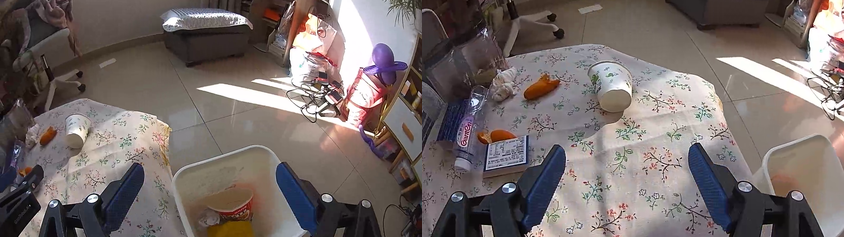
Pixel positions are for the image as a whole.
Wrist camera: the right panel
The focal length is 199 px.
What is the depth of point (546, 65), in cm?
44.8
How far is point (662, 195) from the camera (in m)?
0.23
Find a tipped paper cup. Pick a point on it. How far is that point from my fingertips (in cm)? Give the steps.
Where the fingertips would meet: pixel (626, 149), depth ~ 13.1 cm
Tipped paper cup: pixel (613, 90), depth ~ 30.3 cm
Ahead = object depth - fingertip depth = 30.3 - 13.1 = 17.2 cm
Right of the fingertips ~ -2.0 cm
Down from the fingertips ~ -4.5 cm
Straight-line distance = sqrt(ahead**2 + right**2 + down**2) = sqrt(17.2**2 + (-2.0)**2 + (-4.5)**2) = 17.9 cm
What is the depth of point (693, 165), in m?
0.11
